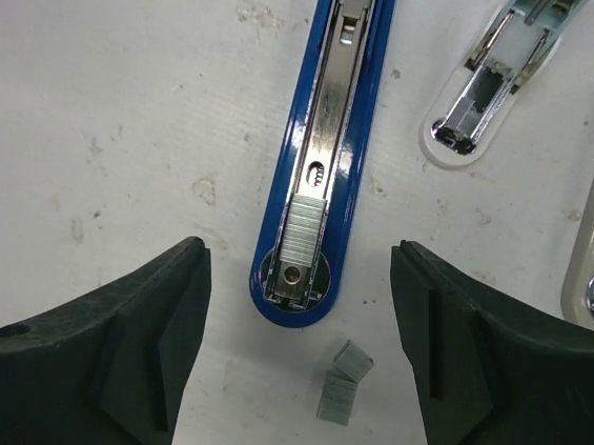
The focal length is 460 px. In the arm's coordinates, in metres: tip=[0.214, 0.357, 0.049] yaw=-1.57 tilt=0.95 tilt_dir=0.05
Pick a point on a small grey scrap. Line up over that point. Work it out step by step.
Small grey scrap: pixel (353, 361)
Going straight down, the gripper lands at: (303, 245)
Error right in the picture ≈ 0.019 m
Error up in the picture ≈ -0.047 m
Picture right, in the arm's axes = (cos(yaw), sin(yaw)) = (cos(-1.57), sin(-1.57)) = (0.001, -1.000)
Picture up, in the arm's axes = (-sin(yaw), cos(yaw)) = (1.000, 0.001)
Move = error right · picture right + error up · picture up = 0.019 · (0.001, -1.000) + (-0.047) · (1.000, 0.001) = (-0.047, -0.019) m
Target = tip + move = (0.214, 0.357) + (-0.047, -0.019) = (0.167, 0.338) m
Distance to move = √((-0.047)² + (-0.019)²) = 0.051 m
Already lined up (within 0.02 m)? 0.051 ≥ 0.02, so no
